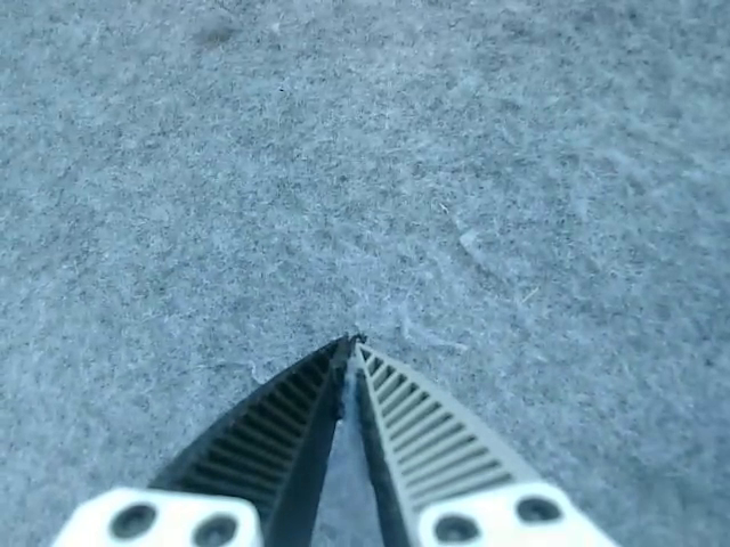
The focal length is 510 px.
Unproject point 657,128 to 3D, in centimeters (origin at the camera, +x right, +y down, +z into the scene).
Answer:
(9.2, -4.6, 16.2)

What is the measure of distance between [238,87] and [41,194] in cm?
9.7

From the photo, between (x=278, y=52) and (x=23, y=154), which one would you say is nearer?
(x=278, y=52)

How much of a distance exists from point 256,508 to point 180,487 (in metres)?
0.01

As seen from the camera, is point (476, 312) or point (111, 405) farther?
point (111, 405)

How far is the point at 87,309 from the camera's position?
0.659 ft

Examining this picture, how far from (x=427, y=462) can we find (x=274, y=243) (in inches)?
4.53

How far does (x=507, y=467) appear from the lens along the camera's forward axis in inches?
3.38

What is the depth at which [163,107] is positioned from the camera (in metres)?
0.21

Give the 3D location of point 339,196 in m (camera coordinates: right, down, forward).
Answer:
(-0.009, -0.028, 0.185)

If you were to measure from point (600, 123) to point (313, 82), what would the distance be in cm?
10.4

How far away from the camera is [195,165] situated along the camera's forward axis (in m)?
0.20

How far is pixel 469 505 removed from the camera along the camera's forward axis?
75 mm

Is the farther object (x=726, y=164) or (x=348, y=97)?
(x=348, y=97)

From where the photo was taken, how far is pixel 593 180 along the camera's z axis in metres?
0.16

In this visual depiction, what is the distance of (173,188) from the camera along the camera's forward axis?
0.669 ft

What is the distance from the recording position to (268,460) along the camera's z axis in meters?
0.09

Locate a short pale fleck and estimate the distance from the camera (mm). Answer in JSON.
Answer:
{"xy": [470, 239], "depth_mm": 168}
